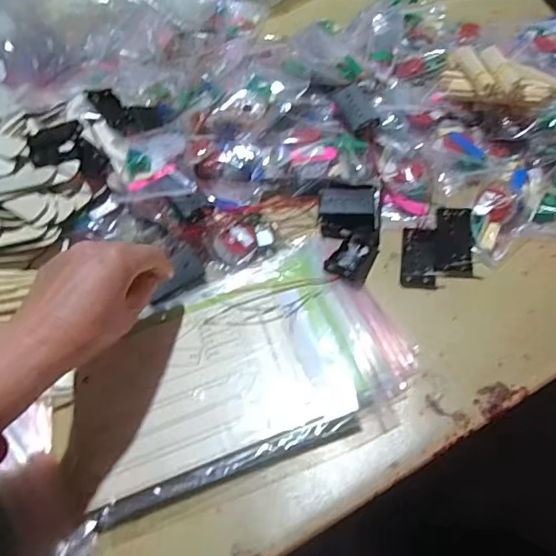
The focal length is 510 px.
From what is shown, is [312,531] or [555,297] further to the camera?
[555,297]

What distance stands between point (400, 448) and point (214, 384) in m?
0.15

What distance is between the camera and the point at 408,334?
43.3 cm

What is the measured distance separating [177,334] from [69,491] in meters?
0.13

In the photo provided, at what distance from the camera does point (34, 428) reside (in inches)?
16.56

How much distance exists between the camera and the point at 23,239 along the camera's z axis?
20.04 inches

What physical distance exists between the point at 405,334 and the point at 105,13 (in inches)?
25.05

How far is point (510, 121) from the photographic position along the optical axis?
1.690ft

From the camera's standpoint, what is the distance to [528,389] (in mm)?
392

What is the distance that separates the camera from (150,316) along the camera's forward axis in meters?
0.46

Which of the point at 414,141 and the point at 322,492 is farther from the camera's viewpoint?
the point at 414,141

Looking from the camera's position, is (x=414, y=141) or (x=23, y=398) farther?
(x=414, y=141)

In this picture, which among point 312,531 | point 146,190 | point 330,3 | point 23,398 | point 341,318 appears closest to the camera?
point 23,398

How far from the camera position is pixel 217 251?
48.8 centimetres

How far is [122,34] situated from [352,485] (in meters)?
0.64

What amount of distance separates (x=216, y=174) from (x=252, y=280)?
0.13 m

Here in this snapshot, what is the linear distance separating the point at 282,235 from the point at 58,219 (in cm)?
22.7

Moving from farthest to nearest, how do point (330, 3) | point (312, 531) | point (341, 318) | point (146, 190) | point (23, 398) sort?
point (330, 3) → point (146, 190) → point (341, 318) → point (312, 531) → point (23, 398)

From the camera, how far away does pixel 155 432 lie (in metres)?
0.40

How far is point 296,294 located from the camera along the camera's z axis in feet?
1.48

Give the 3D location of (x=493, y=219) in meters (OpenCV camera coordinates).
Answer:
(0.204, -0.056, 0.472)

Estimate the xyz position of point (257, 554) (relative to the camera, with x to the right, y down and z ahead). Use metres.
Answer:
(-0.013, 0.182, 0.360)

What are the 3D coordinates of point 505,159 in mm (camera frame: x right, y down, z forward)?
(242, -126, 523)
